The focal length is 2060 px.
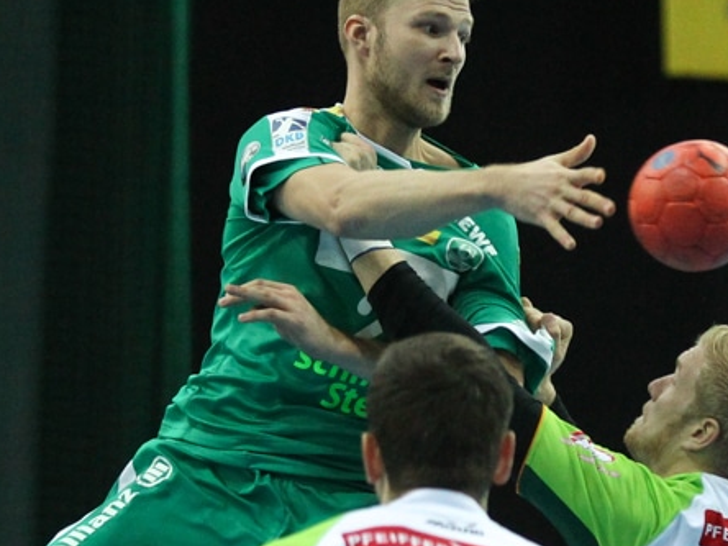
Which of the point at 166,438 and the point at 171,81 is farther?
the point at 171,81

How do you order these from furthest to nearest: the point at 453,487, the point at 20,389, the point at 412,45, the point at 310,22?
1. the point at 310,22
2. the point at 20,389
3. the point at 412,45
4. the point at 453,487

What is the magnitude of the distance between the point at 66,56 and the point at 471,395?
7426mm

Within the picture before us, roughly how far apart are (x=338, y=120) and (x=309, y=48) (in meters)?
10.7

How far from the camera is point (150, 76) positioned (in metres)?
10.7

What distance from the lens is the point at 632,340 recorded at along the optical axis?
1697 cm

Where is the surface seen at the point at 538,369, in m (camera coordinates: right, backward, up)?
(0.48, -5.65, -0.27)

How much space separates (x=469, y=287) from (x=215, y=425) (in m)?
0.79

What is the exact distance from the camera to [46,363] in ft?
34.2

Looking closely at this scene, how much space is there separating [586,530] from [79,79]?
20.1 feet

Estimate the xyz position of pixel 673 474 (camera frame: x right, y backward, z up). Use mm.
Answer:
(841, -5573, -548)

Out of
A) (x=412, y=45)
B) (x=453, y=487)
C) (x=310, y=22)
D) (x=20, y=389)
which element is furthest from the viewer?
(x=310, y=22)

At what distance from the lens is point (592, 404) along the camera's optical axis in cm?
1672

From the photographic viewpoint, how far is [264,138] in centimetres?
543

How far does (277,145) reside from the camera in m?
5.38

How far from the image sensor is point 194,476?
18.0 ft

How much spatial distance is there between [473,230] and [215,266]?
899cm

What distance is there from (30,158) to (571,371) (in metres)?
7.10

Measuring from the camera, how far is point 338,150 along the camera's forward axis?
5.44 meters

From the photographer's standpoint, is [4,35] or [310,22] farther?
[310,22]

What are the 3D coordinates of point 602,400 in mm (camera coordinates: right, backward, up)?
(1950, -16783, -1044)

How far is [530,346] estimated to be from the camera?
559 cm
